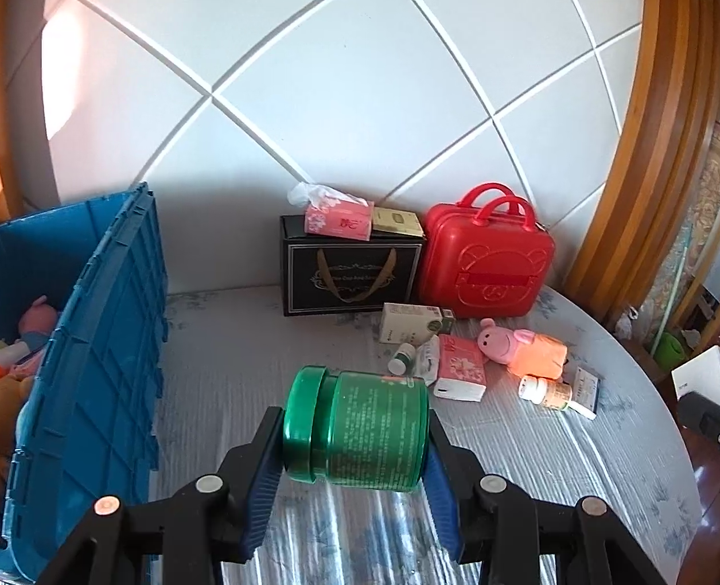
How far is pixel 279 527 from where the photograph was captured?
14.88 inches

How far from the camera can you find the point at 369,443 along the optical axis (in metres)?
0.094

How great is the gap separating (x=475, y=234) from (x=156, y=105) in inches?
25.87

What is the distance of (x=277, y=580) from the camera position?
316mm

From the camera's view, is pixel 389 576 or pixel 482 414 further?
pixel 482 414

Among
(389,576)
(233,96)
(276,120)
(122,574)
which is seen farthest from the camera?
(276,120)

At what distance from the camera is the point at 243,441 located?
1.566ft

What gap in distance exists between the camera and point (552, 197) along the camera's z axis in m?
0.886

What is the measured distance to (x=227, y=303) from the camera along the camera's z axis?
0.739 meters

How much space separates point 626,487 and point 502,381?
353 millimetres

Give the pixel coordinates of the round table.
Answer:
(635, 484)

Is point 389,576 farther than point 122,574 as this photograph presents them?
Yes

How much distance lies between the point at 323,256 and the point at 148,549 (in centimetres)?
60.9

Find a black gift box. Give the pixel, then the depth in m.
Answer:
(348, 278), 0.693 m

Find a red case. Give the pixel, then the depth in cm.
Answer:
[487, 266], 68.8 cm

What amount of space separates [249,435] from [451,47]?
820 millimetres

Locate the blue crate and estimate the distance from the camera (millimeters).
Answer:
(101, 352), 255 millimeters

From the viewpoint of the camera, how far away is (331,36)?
530mm

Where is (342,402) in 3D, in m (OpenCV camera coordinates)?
(-0.005, 0.032, 0.099)

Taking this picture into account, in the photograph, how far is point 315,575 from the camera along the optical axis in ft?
1.081

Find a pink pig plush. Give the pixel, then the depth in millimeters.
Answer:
(520, 347), 617 millimeters

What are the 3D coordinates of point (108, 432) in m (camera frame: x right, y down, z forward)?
(-0.225, 0.119, 0.237)

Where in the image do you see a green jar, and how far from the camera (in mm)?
[360,426], 96 mm
